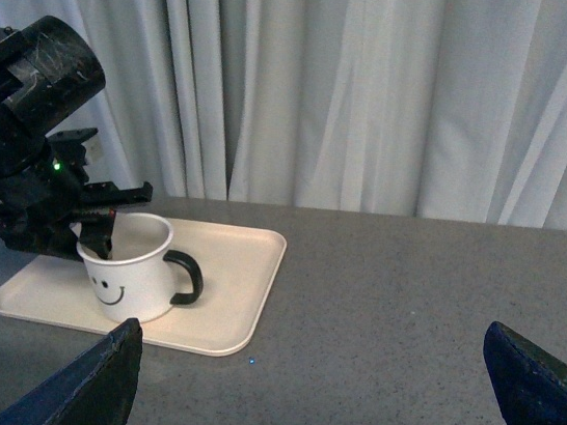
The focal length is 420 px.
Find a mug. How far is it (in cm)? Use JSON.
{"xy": [132, 284], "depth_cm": 40.5}
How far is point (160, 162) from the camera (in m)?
0.69
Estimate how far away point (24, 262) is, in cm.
54.9
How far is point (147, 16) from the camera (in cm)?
54.4
